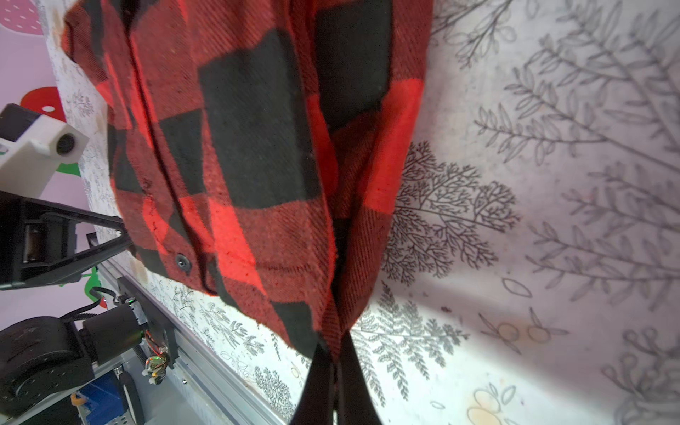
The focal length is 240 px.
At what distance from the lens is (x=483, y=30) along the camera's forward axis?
77mm

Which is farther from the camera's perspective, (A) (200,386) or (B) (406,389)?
(A) (200,386)

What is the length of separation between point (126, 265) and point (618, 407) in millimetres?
553

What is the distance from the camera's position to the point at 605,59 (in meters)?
0.06

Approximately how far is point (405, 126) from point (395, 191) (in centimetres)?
2.2

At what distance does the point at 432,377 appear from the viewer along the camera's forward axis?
0.11 metres

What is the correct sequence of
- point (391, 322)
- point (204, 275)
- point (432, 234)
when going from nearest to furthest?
point (432, 234), point (391, 322), point (204, 275)

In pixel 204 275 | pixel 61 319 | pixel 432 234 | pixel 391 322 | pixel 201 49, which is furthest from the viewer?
pixel 61 319

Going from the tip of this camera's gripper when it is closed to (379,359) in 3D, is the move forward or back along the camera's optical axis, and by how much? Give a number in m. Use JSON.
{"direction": "forward", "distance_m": 0.035}

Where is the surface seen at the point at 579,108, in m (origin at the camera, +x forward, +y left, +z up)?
(0.068, -0.070, 0.026)

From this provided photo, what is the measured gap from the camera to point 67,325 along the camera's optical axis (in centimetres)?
29.7

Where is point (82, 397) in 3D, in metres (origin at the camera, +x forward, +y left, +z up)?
(0.578, 0.615, -0.434)

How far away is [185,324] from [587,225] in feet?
1.22

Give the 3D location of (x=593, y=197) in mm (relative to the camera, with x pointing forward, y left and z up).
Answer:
(70, -76, 3)

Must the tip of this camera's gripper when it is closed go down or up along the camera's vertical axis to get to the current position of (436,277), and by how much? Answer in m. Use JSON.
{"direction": "up", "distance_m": 0.022}

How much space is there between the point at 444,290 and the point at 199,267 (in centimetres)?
14.3

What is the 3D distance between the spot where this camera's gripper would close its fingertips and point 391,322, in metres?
0.04

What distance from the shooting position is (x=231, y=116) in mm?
73

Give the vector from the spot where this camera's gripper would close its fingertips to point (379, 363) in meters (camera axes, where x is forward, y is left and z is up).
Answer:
(0.036, -0.025, -0.029)

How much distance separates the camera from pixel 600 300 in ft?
0.24

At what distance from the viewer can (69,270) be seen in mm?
213

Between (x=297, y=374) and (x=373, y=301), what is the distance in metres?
0.10

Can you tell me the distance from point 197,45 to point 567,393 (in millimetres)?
163

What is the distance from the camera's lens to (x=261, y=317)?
0.339 ft

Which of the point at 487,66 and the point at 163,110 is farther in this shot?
the point at 163,110

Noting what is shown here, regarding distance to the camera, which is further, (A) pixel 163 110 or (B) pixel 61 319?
(B) pixel 61 319

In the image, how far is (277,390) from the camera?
19.9 cm
